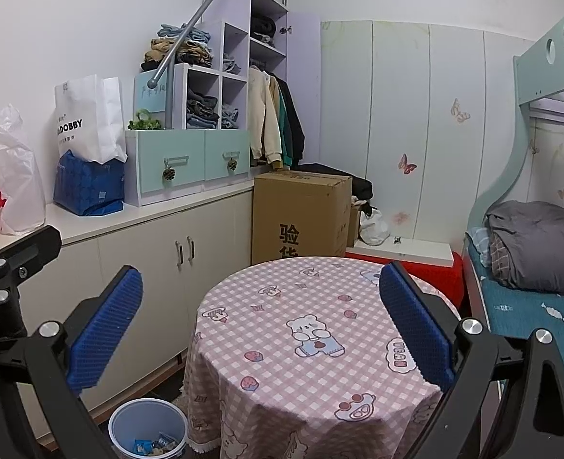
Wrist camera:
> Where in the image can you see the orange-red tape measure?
I can't answer that: there isn't an orange-red tape measure in the photo.
